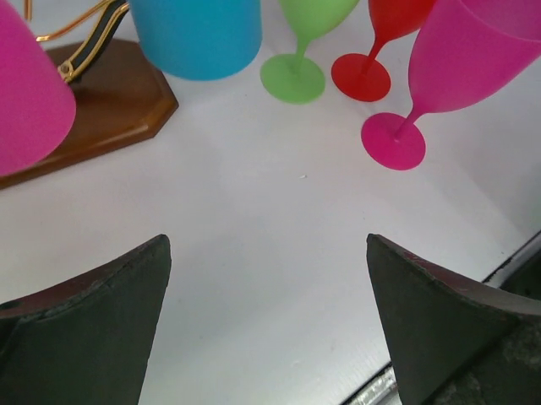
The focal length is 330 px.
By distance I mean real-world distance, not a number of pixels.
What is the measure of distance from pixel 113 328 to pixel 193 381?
180 millimetres

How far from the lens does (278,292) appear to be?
281mm

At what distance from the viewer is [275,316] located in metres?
0.273

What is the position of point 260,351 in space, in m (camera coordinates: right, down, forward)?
(-0.010, 0.118, 0.260)

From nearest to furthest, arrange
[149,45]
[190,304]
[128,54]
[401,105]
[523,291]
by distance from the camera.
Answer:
[149,45] < [190,304] < [523,291] < [128,54] < [401,105]

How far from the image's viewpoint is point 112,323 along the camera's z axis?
9.4 centimetres

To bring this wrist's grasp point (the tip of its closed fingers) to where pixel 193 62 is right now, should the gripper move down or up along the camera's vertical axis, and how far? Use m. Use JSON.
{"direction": "up", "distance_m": 0.106}

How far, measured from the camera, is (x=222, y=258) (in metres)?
0.286

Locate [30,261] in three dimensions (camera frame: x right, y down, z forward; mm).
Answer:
(-196, 48, 263)

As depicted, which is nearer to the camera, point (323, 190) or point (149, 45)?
point (149, 45)

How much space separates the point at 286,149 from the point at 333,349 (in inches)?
7.62

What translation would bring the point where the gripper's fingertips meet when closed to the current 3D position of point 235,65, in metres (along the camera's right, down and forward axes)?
(-0.022, -0.109, 0.065)

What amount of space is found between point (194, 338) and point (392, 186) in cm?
23.9

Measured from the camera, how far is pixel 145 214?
293 millimetres

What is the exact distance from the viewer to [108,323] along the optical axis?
9.2 cm

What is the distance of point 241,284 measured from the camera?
0.916 feet

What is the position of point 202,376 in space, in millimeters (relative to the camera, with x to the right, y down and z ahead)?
(-53, 132, 247)

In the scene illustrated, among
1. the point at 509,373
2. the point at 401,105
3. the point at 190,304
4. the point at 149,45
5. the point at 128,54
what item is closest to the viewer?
the point at 509,373

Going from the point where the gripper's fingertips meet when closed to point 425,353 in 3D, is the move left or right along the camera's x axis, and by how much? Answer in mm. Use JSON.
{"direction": "right", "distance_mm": 46}

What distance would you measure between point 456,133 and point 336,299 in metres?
0.250

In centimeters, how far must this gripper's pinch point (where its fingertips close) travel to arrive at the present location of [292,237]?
15.6

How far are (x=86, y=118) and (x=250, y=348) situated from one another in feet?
0.835

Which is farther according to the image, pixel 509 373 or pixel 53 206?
pixel 53 206

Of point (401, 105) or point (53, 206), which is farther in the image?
point (401, 105)

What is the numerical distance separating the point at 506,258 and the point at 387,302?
0.914 feet

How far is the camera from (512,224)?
1.126 feet

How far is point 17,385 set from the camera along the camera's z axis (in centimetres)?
6.3
